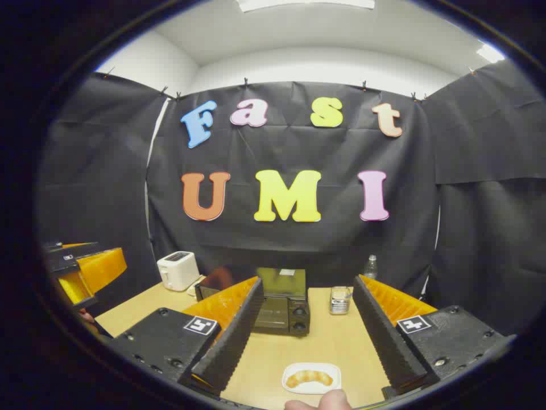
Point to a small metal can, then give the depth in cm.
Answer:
(340, 300), 57.6 cm

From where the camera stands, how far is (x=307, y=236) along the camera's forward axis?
93.7 centimetres

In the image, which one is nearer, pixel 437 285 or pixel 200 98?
pixel 437 285

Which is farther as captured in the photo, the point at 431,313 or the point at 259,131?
the point at 259,131

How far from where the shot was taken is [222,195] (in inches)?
39.84

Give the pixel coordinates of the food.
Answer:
[309,378]

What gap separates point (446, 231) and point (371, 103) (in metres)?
1.055

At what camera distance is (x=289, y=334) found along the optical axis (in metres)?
0.459

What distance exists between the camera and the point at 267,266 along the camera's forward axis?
3.114 feet

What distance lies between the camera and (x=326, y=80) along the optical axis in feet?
3.163

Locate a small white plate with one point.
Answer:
(334, 373)

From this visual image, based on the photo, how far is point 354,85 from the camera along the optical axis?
934 millimetres

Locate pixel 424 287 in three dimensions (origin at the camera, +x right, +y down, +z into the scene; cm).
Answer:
(97.6, 63.6, 77.6)

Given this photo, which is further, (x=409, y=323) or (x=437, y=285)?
(x=437, y=285)

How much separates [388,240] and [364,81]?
1282mm

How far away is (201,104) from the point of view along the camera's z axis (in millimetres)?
1014

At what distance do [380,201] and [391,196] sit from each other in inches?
3.26

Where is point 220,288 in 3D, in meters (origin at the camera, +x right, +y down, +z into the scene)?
(-0.169, 0.278, 0.477)

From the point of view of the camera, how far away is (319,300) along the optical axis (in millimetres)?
667

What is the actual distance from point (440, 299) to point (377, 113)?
1423mm
